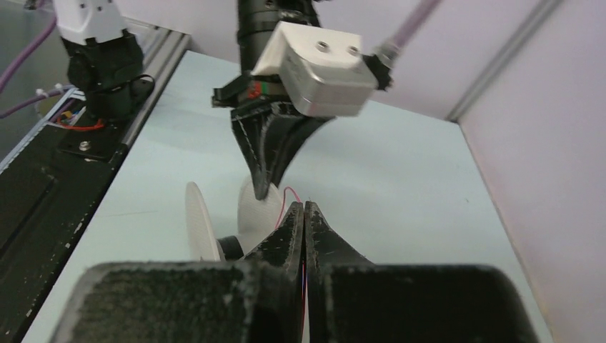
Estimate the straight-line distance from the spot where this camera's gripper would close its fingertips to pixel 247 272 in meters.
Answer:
0.116

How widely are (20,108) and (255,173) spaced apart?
17.43 inches

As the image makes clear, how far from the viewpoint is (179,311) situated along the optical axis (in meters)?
0.031

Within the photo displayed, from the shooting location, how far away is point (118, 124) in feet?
1.618

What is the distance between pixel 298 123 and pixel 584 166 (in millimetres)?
557

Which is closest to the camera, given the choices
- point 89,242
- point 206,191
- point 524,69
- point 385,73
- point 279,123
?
point 385,73

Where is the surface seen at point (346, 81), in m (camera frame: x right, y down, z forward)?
(0.020, -0.046, 0.155)

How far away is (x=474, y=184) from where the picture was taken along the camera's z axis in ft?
2.222

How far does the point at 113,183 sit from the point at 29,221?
0.100 m

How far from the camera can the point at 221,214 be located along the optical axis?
0.457 m

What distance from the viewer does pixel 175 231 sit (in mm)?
420

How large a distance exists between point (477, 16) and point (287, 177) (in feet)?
1.842

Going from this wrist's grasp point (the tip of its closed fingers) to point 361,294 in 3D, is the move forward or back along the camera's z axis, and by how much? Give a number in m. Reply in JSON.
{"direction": "back", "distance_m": 0.117}

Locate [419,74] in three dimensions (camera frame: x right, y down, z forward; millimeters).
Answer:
(293, -252, 786)

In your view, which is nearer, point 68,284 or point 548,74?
point 68,284

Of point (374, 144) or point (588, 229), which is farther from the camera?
point (374, 144)

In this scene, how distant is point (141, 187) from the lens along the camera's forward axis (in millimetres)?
446

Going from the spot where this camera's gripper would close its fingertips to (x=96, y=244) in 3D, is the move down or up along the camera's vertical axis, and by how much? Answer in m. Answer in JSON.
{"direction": "down", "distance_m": 0.072}

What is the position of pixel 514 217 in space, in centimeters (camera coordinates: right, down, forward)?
(42.5, 9.1, 61.8)

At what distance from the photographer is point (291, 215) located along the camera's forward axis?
12.1cm

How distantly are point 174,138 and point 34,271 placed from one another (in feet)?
0.846

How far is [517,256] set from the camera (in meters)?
0.576

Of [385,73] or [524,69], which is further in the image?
[524,69]

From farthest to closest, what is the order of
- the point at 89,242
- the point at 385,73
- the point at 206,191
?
the point at 206,191
the point at 89,242
the point at 385,73

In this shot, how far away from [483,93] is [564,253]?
433mm

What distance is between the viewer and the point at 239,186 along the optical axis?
49.7 cm

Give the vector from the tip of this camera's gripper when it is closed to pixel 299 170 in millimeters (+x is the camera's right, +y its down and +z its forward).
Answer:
(-11, -21, 406)
